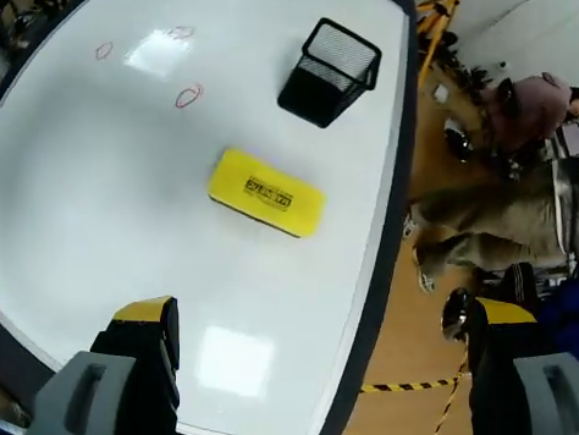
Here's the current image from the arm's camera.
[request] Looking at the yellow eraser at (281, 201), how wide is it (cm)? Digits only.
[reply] 4.9
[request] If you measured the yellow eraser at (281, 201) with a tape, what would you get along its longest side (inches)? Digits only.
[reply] 4.4
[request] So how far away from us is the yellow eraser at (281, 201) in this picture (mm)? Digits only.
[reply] 241
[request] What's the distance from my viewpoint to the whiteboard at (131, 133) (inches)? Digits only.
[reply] 8.3
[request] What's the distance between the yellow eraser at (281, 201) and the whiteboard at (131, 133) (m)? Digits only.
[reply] 0.180
